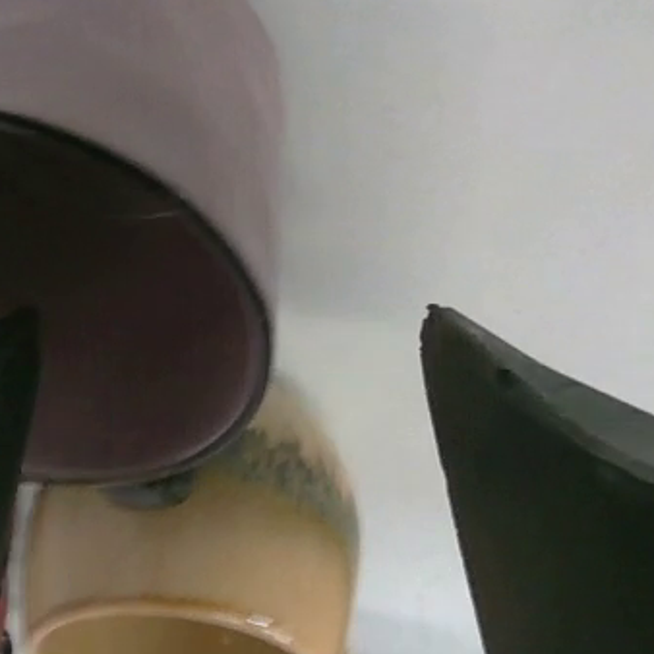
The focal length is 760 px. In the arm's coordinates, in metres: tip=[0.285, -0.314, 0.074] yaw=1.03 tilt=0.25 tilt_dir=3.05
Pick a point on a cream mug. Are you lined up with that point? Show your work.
Cream mug: pixel (219, 589)
Going straight down, the gripper lands at: (260, 149)
Error right in the picture ~ -0.003 m
Error up in the picture ~ -0.077 m
Picture right, in the arm's axes = (cos(yaw), sin(yaw)) = (cos(1.03), sin(1.03)) = (0.515, 0.857)
Picture up, in the arm's axes = (-sin(yaw), cos(yaw)) = (-0.857, 0.515)
Move = error right * picture right + error up * picture up = -0.003 * (0.515, 0.857) + (-0.077) * (-0.857, 0.515) = (0.064, -0.042) m
Target = tip + move = (0.285, -0.314) + (0.064, -0.042) = (0.349, -0.356) m
Distance to move = sqrt(0.064**2 + (-0.042)**2) = 0.077 m
Lined up (within 0.02 m)? 0.077 >= 0.02, so no
